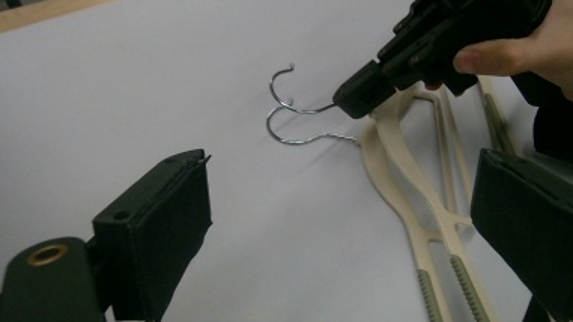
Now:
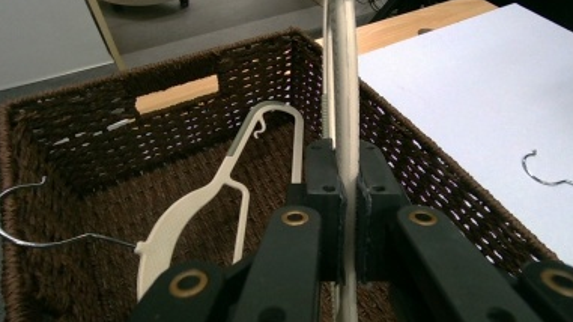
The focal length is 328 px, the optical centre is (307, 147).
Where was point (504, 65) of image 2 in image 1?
[288, 2]
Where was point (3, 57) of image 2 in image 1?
out of view
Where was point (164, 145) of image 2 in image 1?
out of view
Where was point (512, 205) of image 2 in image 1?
[225, 188]
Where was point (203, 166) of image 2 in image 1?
out of view
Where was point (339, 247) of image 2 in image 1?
on the gripper
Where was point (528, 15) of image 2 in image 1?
out of view
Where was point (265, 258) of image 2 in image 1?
on the gripper
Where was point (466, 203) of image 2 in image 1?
out of view
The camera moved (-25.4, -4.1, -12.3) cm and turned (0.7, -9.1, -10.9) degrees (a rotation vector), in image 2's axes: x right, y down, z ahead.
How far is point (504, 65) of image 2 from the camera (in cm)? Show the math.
In image 1: (288, 2)
Lens distortion: small
With the camera's turn undone = (288, 2) rotated by (-0.7, 9.1, 10.9) degrees = (367, 9)
Parallax in x = 367 - 504 = -137 px
Pixels from centre = 367 - 307 = 60 px
Depth = (focal length * move right - pixels from centre * move ahead) / parallax = (328 * (-25.4) - 60 * (-12.3)) / (-137) = (-8331.2 - (-738)) / (-137) = -7593.2 / (-137) = 55.4 cm
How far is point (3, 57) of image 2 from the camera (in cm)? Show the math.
In image 1: out of view, so can't triangulate
Depth: about 106.5 cm
